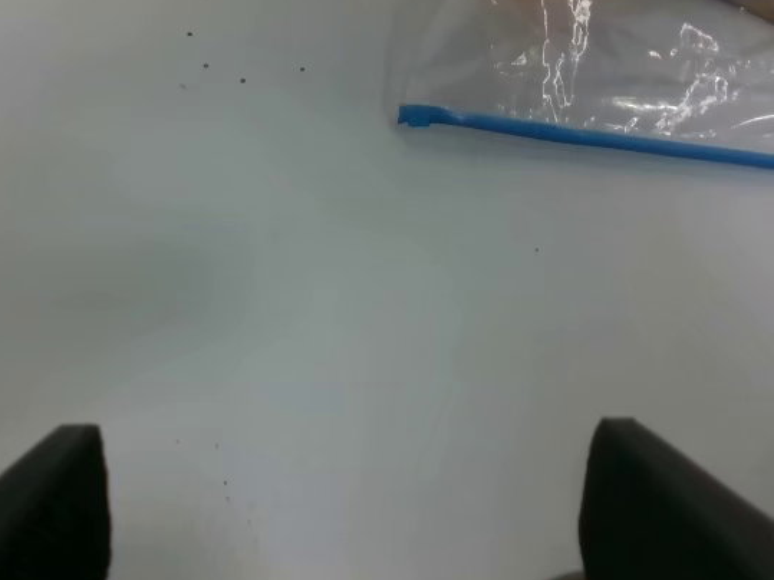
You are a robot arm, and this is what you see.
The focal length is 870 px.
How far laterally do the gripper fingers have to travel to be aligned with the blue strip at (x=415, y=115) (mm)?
Roughly 47 mm right for the blue strip at (x=415, y=115).

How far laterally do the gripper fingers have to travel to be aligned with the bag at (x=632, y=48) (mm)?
Roughly 166 mm right for the bag at (x=632, y=48).

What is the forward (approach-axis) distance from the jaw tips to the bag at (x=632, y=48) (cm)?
Still 38.1 cm.

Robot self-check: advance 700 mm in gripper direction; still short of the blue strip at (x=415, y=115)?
Nope

